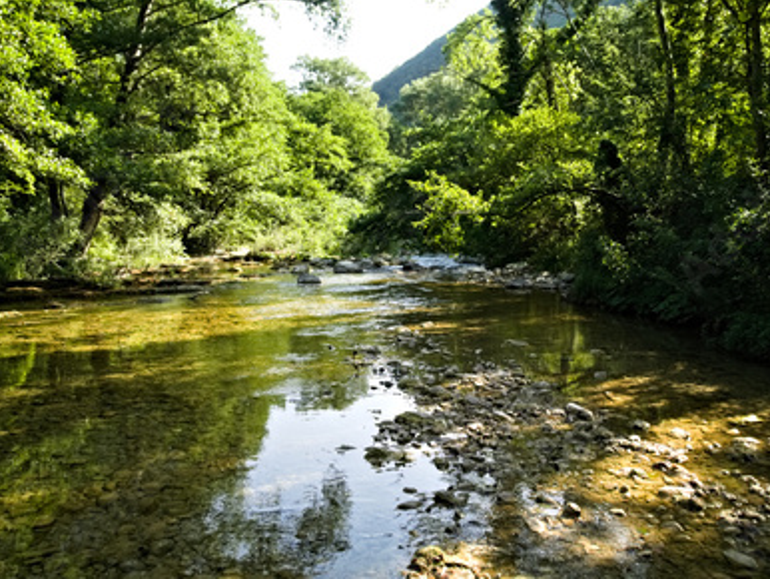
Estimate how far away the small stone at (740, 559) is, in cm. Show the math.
Edges: (723, 552), (758, 565)
Physical size ~ 23.9 cm
Size in pixels = sqrt((758 - 723)**2 + (565 - 552)**2) = 37 px
Focal length ~ 540 px
Depth = focal length * physical size / size in pixels = 540 * 23.9 / 37 = 348.8 cm
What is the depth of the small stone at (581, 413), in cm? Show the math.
Edges: (565, 405), (594, 419)
Physical size ~ 36.6 cm
Size in pixels = sqrt((594 - 565)**2 + (419 - 405)**2) = 32 px
Depth = focal length * physical size / size in pixels = 540 * 36.6 / 32 = 617.6 cm
